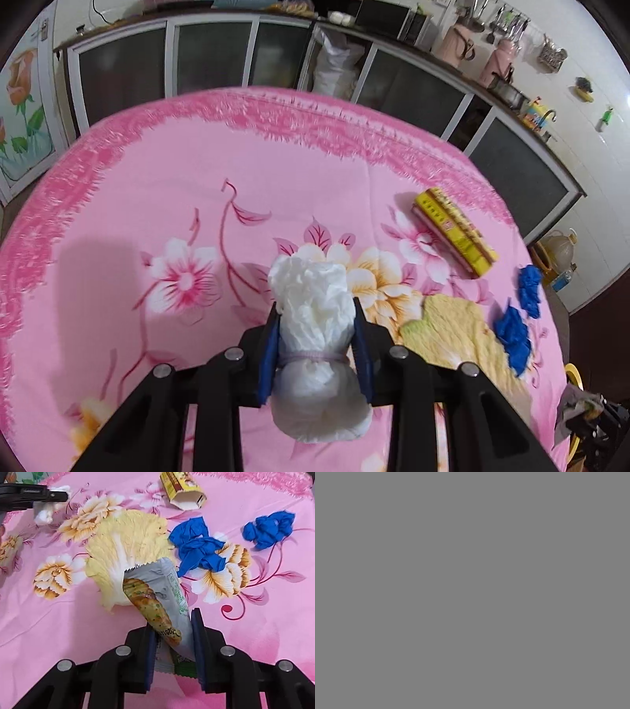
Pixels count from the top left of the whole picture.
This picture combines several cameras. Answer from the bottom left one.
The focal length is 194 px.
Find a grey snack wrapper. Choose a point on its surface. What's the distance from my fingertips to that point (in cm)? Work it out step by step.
Where the fingertips would meet: at (176, 617), depth ≈ 12.9 cm
Grey snack wrapper: at (161, 598), depth ≈ 9.9 cm
Forward = object depth - fingertip depth = 9.9 - 12.9 = -3.0 cm
Right of the fingertips ≈ -0.8 cm
Down from the fingertips ≈ -1.9 cm
Total distance = √(forward² + right² + down²) = √((-3.0)² + (-0.8)² + (-1.9)²) = 3.6 cm
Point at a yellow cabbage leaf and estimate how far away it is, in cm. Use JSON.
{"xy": [127, 539], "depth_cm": 27.5}
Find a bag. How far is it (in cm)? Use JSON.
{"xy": [46, 514], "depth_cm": 27.0}
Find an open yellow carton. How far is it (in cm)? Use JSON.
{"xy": [182, 486], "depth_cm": 29.5}
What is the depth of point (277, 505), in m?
0.31
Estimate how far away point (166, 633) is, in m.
0.10
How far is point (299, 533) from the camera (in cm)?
26.0
